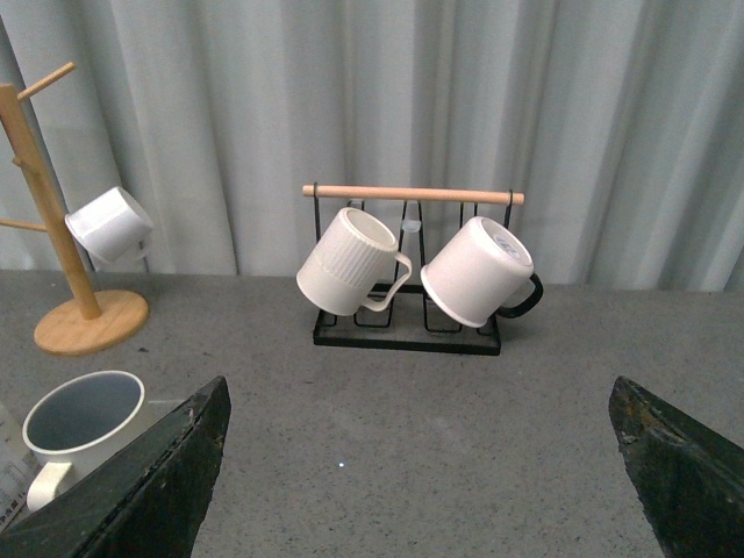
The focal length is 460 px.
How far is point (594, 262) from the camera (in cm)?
71.2
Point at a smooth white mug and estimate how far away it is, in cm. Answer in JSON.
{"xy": [88, 417], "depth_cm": 38.3}
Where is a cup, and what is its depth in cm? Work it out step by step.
Location: (355, 252)
Edges: (326, 311), (386, 227)
Span in the image = sqrt((386 - 326)**2 + (311 - 227)**2) = 103 px
True span ~ 11.5 cm
Distance from the camera = focal length * true span / span in the image = 460 * 11.5 / 103 = 51.4 cm
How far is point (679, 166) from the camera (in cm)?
59.6
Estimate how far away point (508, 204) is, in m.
0.507
